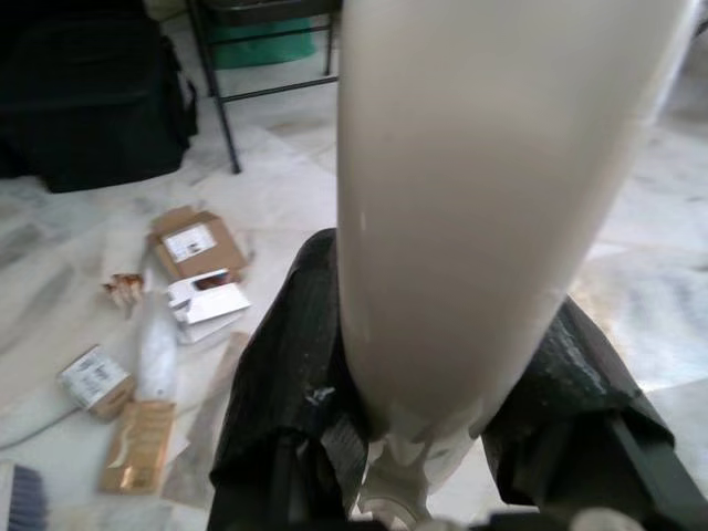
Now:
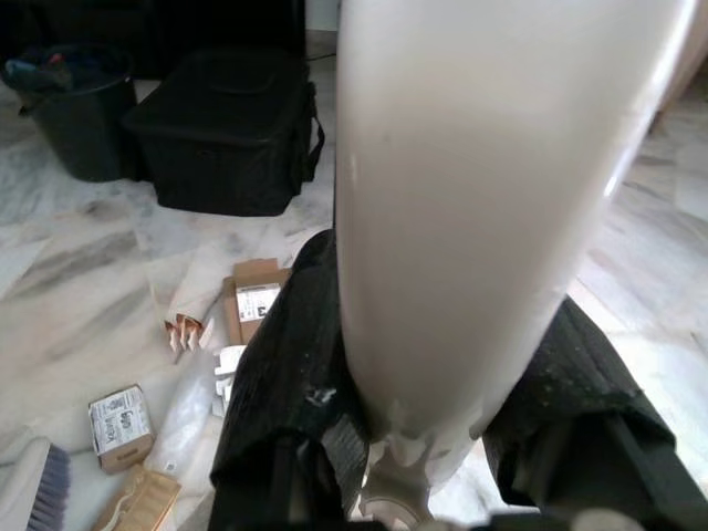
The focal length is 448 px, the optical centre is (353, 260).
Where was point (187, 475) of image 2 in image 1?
[177, 394]
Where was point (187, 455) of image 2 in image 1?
[171, 379]
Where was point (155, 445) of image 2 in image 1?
[138, 380]
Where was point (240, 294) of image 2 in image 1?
[167, 240]
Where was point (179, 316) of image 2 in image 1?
[116, 277]
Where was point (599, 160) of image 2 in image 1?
on the gripper
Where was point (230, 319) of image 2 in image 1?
[165, 262]
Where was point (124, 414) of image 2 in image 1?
[97, 369]
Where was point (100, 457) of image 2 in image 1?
[90, 410]
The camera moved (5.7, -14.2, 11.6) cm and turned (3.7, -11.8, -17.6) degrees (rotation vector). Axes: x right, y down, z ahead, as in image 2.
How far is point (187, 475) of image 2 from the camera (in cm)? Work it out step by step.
In image 1: (177, 394)
Lens distortion: small
With the camera's turn undone = (177, 394) rotated by (-3.7, 11.8, 17.6) degrees = (239, 372)
Parallax in y = 372 - 475 = -103 px
Pixels from centre = 372 - 260 = 112 px
Depth = (focal length * move down - pixels from centre * move ahead) / parallax = (448 * (-14.2) - 112 * 11.6) / (-103) = (-6361.6 - 1299.2) / (-103) = -7660.8 / (-103) = 74.4 cm
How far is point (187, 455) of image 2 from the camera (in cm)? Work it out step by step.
In image 1: (171, 379)
Lens distortion: small
With the camera's turn undone = (171, 379) rotated by (-3.7, 11.8, 17.6) degrees = (239, 357)
Parallax in y = 357 - 455 = -98 px
Pixels from centre = 357 - 260 = 97 px
Depth = (focal length * move down - pixels from centre * move ahead) / parallax = (448 * (-14.2) - 97 * 11.6) / (-98) = (-6361.6 - 1125.2) / (-98) = -7486.8 / (-98) = 76.4 cm
